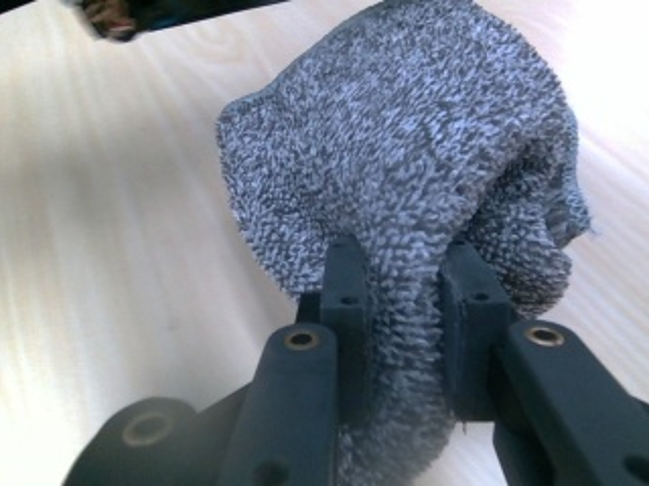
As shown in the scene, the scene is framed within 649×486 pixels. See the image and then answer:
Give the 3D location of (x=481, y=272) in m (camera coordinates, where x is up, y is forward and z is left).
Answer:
(-0.005, 0.080, -0.029)

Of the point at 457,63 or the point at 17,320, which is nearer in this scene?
the point at 457,63

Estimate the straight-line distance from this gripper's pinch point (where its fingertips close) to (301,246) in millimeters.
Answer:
24

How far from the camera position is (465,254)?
0.285 feet

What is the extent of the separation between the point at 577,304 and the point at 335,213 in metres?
0.119

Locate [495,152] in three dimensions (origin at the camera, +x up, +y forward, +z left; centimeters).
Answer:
(1.8, 8.5, -3.4)

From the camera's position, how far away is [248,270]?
208mm

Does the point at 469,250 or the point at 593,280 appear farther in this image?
the point at 593,280

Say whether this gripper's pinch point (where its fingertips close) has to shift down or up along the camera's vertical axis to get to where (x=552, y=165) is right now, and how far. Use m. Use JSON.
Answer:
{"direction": "up", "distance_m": 0.023}

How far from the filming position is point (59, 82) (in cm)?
34.3

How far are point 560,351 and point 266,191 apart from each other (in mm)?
86

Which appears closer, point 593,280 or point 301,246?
point 301,246

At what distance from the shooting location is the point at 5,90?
0.350m

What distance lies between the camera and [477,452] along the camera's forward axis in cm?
14.5

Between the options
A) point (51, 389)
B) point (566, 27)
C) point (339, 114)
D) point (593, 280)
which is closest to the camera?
point (339, 114)

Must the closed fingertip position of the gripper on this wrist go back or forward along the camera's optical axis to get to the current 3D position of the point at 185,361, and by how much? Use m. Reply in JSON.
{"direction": "forward", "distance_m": 0.077}

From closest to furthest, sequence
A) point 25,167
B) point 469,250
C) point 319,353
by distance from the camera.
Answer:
point 319,353
point 469,250
point 25,167

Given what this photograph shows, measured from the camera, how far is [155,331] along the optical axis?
20.0cm

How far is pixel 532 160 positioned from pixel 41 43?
433 mm

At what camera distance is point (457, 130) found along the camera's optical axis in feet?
0.284

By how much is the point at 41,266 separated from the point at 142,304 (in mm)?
70

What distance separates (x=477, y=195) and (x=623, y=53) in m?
0.231

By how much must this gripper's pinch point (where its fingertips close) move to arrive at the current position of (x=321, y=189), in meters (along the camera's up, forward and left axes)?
(0.020, -0.003, 0.018)

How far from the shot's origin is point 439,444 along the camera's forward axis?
3.35 inches

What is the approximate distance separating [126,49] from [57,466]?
299 mm

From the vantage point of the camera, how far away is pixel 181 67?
1.049 feet

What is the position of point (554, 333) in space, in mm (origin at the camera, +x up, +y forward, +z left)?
(-15, 68, -37)
